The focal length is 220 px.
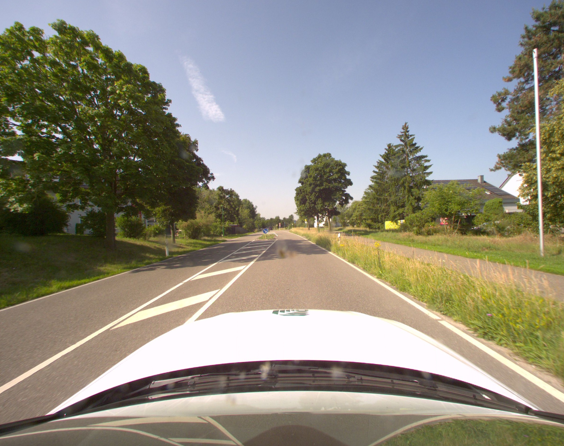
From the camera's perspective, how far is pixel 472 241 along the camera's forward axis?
11.3 metres

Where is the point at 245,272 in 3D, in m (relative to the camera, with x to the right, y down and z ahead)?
(-1.23, 1.69, 7.63)

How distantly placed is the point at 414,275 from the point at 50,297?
893 cm

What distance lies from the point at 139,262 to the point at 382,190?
120ft

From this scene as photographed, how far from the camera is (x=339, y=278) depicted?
21.5ft

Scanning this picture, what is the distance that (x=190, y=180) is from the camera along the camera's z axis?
56.6 feet

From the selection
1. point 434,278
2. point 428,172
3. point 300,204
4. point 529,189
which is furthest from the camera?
point 428,172

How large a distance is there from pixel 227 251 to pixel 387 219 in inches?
1212

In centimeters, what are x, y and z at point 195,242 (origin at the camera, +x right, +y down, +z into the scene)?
(-894, 199, 2325)

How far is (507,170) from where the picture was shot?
16921 millimetres

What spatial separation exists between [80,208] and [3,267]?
7021 millimetres

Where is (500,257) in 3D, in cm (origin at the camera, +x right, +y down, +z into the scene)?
(833, 129, 815)

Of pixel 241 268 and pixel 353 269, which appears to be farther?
pixel 241 268

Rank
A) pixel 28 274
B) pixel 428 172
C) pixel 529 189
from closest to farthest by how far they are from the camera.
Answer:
pixel 28 274, pixel 529 189, pixel 428 172

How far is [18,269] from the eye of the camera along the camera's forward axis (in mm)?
7746

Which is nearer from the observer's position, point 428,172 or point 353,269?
point 353,269

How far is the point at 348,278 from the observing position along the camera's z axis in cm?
632

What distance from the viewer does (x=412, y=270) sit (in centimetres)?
509

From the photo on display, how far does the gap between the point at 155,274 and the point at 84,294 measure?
242 centimetres

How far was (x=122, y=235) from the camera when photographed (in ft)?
54.9

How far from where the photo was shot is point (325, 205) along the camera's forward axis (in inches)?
994

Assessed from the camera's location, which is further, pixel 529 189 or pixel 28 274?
pixel 529 189

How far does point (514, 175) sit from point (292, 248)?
17115 mm
